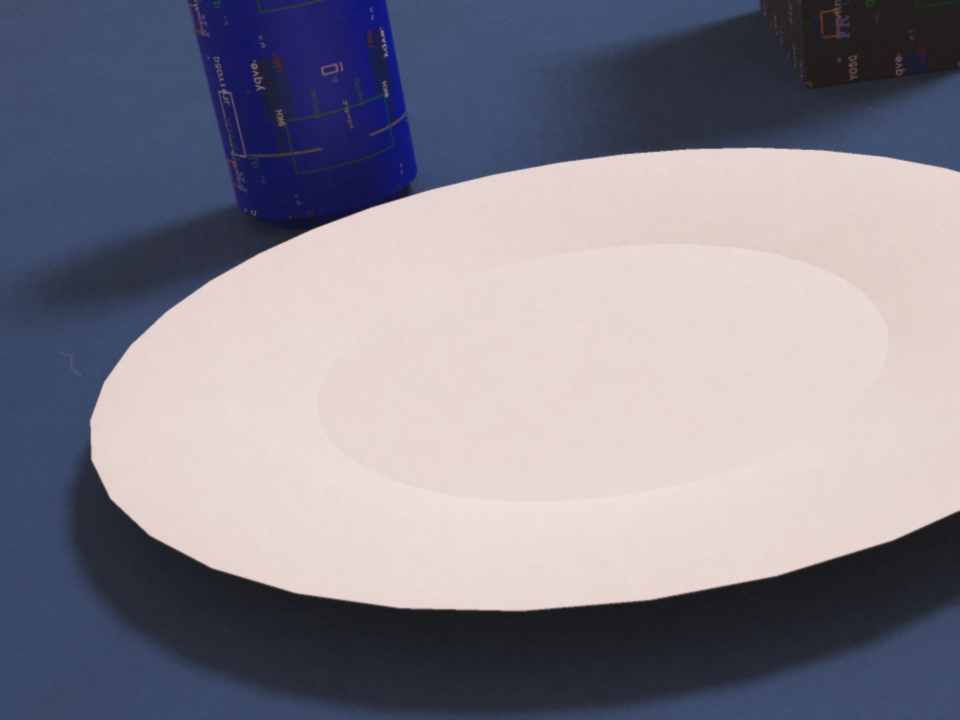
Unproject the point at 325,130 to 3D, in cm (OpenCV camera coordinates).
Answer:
(-4.8, -7.1, 42.3)

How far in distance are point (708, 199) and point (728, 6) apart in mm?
293

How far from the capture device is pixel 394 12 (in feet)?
2.492

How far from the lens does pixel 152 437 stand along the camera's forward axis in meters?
0.291

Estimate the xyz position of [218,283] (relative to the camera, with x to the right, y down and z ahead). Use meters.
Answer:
(-0.070, -0.020, 0.367)

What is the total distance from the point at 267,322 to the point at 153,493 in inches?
3.45

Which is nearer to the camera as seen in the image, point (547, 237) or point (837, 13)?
point (547, 237)

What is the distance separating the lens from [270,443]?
29.0cm

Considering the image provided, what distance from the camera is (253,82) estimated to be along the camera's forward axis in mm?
417

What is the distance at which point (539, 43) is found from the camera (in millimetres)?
632

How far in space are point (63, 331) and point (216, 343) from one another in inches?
3.14

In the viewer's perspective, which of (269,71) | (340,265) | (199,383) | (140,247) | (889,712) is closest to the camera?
(889,712)

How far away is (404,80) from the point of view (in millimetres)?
608

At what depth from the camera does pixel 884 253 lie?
33.1 centimetres

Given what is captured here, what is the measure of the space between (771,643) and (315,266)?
0.194 meters

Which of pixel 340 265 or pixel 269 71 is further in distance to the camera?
pixel 269 71

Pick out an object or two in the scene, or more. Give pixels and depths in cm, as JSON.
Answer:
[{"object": "plate", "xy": [561, 385], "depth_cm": 30.3}]

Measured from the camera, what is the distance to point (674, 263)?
1.169ft
